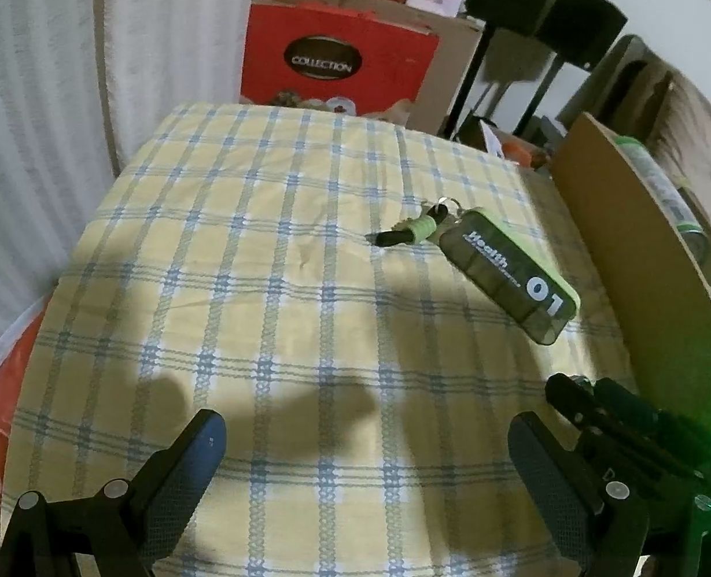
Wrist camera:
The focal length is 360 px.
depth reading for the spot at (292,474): 134 mm
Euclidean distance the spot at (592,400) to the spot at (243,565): 179 mm
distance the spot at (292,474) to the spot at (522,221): 266 mm
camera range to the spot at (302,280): 193 mm
